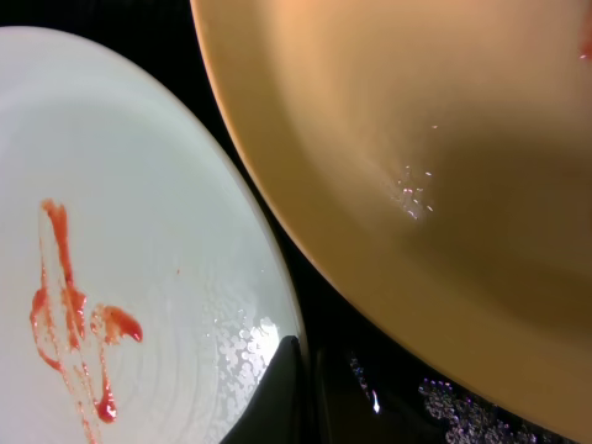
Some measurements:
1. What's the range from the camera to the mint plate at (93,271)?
12.5 centimetres
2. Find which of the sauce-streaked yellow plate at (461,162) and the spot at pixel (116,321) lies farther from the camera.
The spot at pixel (116,321)
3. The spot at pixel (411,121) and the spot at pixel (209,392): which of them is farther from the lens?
The spot at pixel (209,392)
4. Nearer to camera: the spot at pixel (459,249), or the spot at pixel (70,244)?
The spot at pixel (459,249)
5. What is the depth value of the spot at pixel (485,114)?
7.6 centimetres
